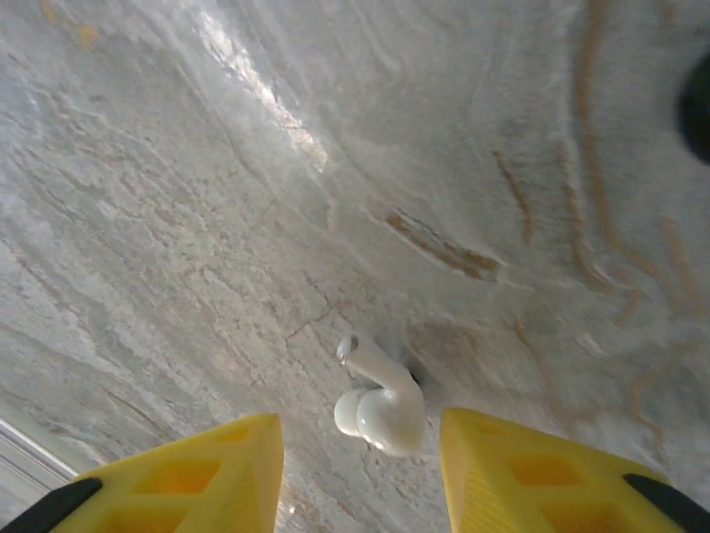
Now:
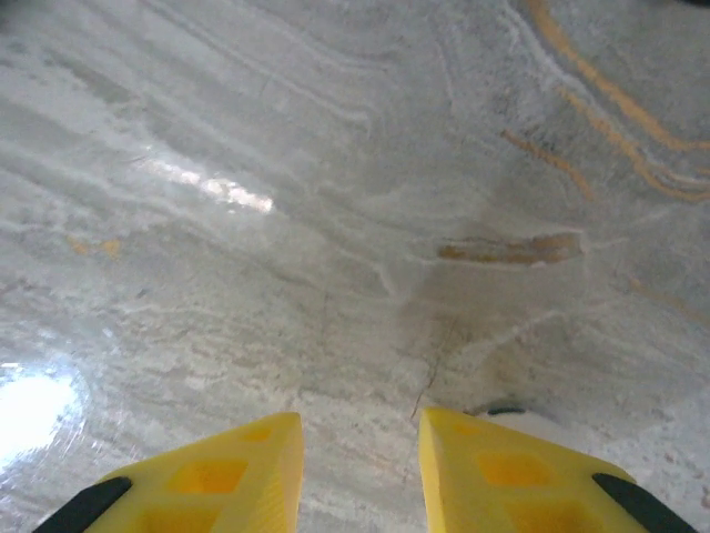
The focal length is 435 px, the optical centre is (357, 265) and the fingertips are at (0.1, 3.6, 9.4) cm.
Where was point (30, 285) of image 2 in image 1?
out of view
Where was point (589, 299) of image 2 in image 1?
[479, 319]
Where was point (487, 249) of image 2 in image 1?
[428, 238]
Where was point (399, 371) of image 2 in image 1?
[300, 295]
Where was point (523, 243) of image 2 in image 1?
[457, 249]
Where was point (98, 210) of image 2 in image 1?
out of view
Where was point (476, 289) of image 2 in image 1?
[400, 264]
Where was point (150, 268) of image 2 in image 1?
[118, 79]
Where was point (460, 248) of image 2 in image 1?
[408, 224]
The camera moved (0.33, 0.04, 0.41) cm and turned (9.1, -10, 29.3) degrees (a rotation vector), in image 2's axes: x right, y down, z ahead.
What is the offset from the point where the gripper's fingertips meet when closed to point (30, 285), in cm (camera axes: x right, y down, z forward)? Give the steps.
Same point in image 1: out of view, so can't triangulate
Estimated depth ≈ 9.6 cm
Right of the camera = (x − centre x) × depth / focal length = (30 − 357) × 9.6 / 435 = -7.2 cm
Down from the camera = (y − centre y) × depth / focal length = (285 − 265) × 9.6 / 435 = 0.4 cm
Offset = (right, down, depth) − fingertips = (-7.2, 0.4, 9.6) − (0.1, 3.6, 9.4) = (-7.3, -3.2, 0.2) cm
Is that point where the fingertips would close? no
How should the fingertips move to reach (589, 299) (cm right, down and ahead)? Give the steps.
Same point in image 1: (479, 319)
Lens distortion: small
Corrected for the turn = (479, 319) rotated by (-9.1, 10, -29.3) degrees = (597, 300)
Shift in x = 597 − 589 = 8 px, too small to triangulate
Estimated depth ≈ 7.9 cm
Right of the camera = (x − centre x) × depth / focal length = (589 − 357) × 7.9 / 435 = 4.2 cm
Down from the camera = (y − centre y) × depth / focal length = (299 − 265) × 7.9 / 435 = 0.6 cm
Offset = (right, down, depth) − fingertips = (4.2, 0.6, 7.9) − (0.1, 3.6, 9.4) = (4.1, -3.0, -1.5) cm
Is that point where the fingertips would close? no
